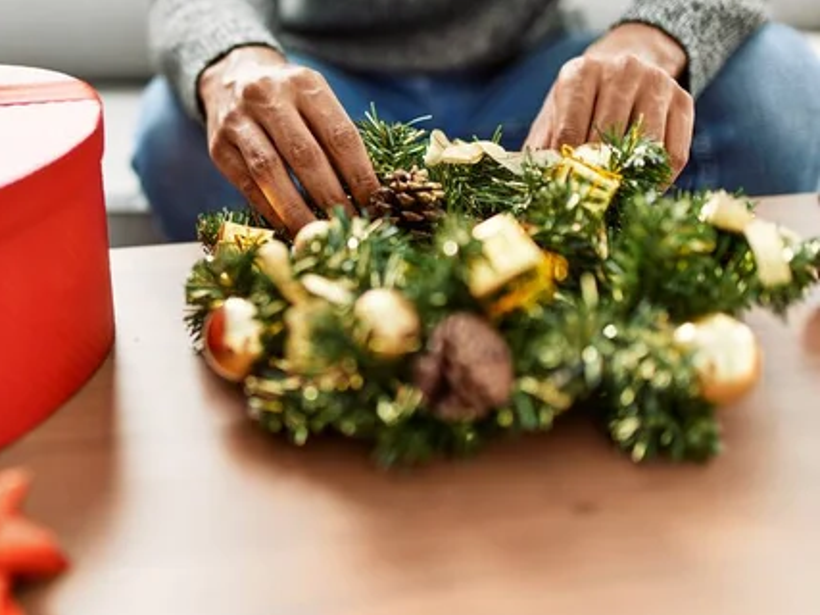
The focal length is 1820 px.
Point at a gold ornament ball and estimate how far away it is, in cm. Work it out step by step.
Location: (723, 356)
Edge pixels: (703, 318), (742, 396)
Size in pixels = sqrt((742 - 703)^2 + (396 - 318)^2) = 87 px
True size ≈ 3.9 cm
Depth = focal length * true size / size in pixels = 1820 * 3.9 / 87 = 81.6 cm
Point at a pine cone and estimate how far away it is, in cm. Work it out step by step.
Location: (465, 369)
Edge pixels: (459, 419), (471, 314)
Size in pixels = sqrt((471 - 459)^2 + (419 - 314)^2) = 106 px
True size ≈ 4.6 cm
Depth = focal length * true size / size in pixels = 1820 * 4.6 / 106 = 79.0 cm
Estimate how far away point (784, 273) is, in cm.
85.2
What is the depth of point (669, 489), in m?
0.81
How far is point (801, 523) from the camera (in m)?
0.79
